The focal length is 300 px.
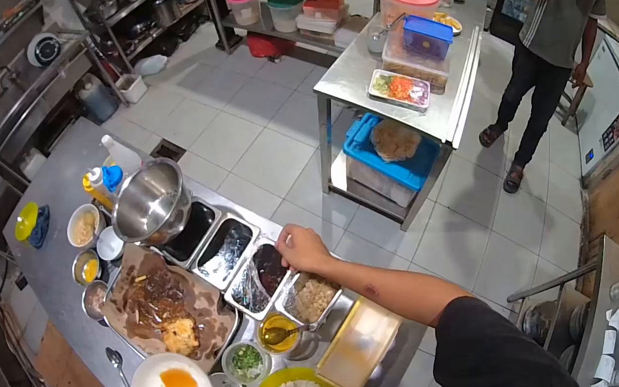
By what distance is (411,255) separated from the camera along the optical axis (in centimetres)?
147.4

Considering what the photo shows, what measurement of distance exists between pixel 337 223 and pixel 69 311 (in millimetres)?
1291

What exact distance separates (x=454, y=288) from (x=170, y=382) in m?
0.525

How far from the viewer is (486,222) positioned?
147.1 cm

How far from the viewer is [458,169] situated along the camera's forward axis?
1.627 meters

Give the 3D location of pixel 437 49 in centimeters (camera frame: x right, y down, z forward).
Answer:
(46.8, -51.5, 93.5)

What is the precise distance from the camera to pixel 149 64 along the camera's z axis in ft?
6.651

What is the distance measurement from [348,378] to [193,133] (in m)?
1.766

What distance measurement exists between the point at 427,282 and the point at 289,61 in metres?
2.064

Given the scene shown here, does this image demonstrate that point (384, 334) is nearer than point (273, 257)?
Yes

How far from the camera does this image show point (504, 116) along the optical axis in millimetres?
1551

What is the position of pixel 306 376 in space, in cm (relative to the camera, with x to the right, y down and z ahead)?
(-0.1, 40.8, 59.0)

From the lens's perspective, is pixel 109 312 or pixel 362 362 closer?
pixel 362 362

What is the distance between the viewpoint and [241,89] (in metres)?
2.027

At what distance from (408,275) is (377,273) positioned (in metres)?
0.049

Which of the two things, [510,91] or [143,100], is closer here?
[510,91]

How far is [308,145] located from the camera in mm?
1788

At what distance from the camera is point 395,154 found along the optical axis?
1.246m

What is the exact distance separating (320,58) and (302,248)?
6.380 feet

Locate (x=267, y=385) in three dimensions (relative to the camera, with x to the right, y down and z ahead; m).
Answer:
(-0.086, 0.431, 0.578)

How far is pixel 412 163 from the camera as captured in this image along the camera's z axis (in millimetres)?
1307

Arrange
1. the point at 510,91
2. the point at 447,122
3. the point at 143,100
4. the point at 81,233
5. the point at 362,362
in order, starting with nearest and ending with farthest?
the point at 362,362 → the point at 81,233 → the point at 447,122 → the point at 510,91 → the point at 143,100

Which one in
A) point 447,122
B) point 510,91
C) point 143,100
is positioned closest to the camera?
point 447,122
